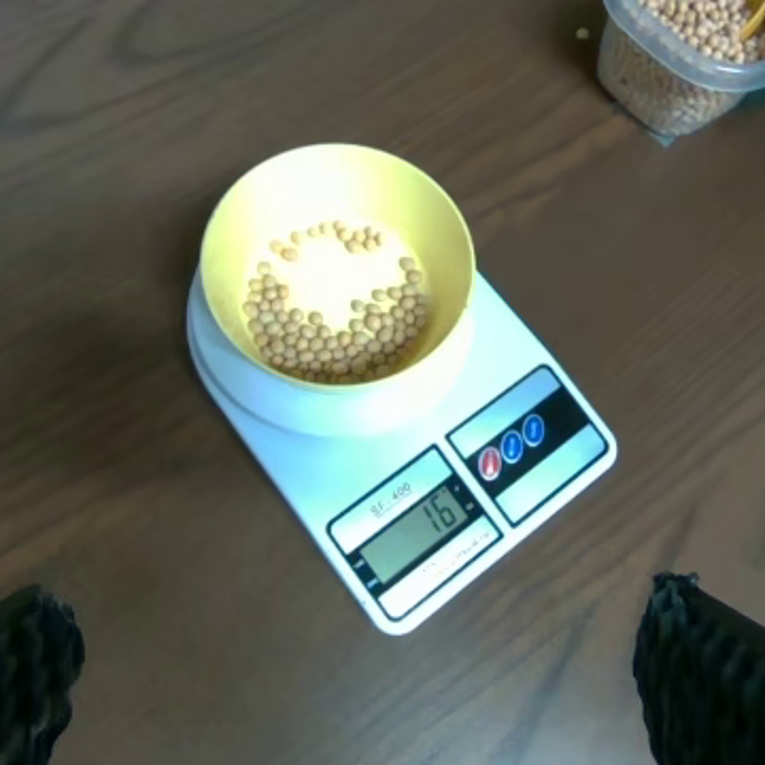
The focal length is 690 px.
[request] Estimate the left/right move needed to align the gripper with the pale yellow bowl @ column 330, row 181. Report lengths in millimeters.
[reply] left 15 mm
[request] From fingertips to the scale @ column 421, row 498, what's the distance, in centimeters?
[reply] 23.9 cm
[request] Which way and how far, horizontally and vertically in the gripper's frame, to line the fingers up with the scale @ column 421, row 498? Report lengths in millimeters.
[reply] right 29 mm / down 123 mm
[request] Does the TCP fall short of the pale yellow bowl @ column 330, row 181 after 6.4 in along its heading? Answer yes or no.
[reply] yes
